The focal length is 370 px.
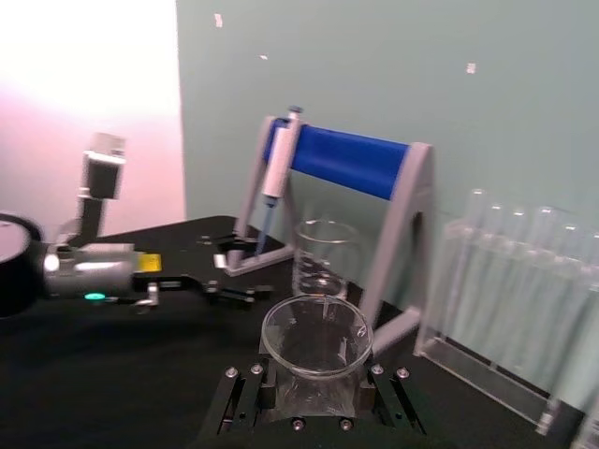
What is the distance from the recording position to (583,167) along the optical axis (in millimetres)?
373

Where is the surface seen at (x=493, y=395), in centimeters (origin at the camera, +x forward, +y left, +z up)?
(42.4, -22.8, -19.8)

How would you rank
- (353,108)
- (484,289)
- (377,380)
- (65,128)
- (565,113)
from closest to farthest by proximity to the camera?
(377,380)
(565,113)
(484,289)
(353,108)
(65,128)

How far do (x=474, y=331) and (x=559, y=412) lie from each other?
121 mm

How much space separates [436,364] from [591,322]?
17.5cm

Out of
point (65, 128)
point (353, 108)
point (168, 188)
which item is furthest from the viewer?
point (168, 188)

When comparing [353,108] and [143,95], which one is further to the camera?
[143,95]

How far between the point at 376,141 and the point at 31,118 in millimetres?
840

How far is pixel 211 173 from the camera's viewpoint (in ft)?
3.250

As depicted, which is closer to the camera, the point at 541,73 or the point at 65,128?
the point at 541,73

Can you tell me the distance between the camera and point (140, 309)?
378mm

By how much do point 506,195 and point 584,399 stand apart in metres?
0.245

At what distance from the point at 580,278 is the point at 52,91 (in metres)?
1.055

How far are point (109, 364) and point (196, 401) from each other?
0.409 ft

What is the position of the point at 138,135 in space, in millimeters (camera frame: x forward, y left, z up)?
(1001, 434, 245)

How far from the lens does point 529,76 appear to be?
394 millimetres

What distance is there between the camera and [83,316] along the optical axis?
513 millimetres

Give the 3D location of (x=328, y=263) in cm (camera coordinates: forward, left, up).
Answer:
(55.0, -4.7, -5.7)

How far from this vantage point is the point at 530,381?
451 mm

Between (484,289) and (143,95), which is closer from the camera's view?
(484,289)

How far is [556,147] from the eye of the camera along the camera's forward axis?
0.387 m

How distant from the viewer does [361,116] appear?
0.574 m

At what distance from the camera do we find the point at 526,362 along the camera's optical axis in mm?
450
